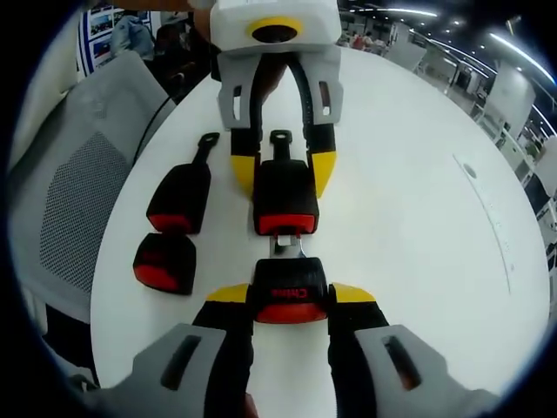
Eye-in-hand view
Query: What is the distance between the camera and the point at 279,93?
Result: about 31.8 cm
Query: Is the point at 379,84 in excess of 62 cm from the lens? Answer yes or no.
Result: no
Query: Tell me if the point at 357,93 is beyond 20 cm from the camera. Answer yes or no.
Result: yes
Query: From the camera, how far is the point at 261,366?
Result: about 9.9 cm
